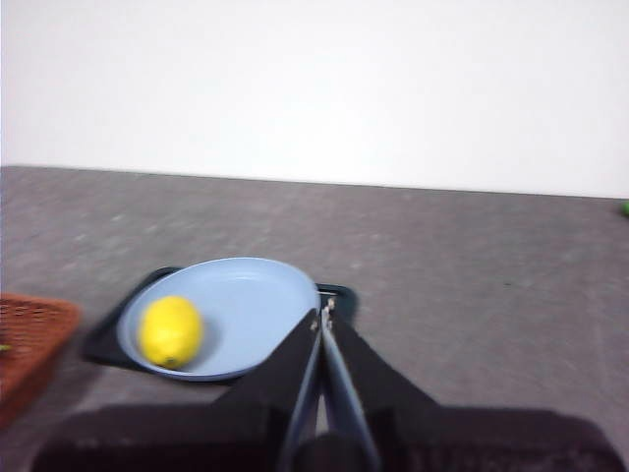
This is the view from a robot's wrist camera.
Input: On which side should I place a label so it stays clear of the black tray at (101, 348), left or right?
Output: right
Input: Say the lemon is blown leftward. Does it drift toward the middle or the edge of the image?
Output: the edge
